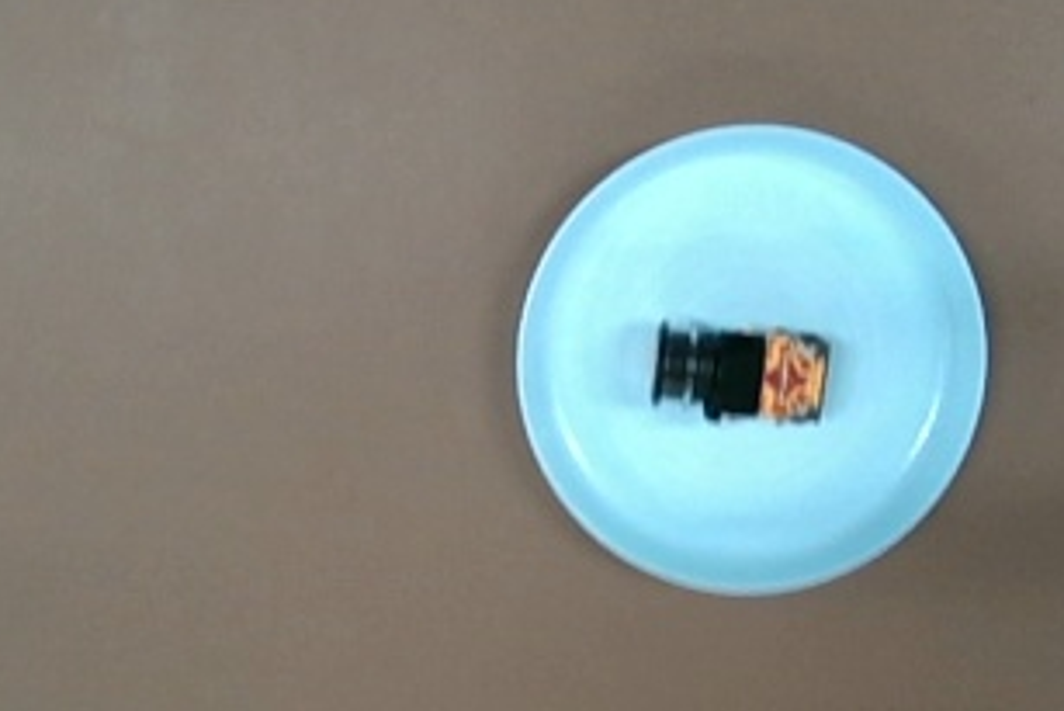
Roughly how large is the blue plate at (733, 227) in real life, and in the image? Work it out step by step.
Actual size ≈ 18.6 cm
Edge pixels: (584, 526), (918, 192)
Size in the image = √((918 - 584)² + (526 - 192)²) = 472 px
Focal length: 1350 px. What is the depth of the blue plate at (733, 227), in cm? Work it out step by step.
Depth = focal length · actual size / size in the image = 1350 · 18.6 / 472 = 53.2 cm
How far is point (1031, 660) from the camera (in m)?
0.572
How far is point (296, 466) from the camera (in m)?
0.564
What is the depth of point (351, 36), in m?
0.530
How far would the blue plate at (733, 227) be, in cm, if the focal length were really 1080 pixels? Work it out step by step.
Depth = focal length · actual size / size in the image = 1080 · 18.6 / 472 = 42.6 cm
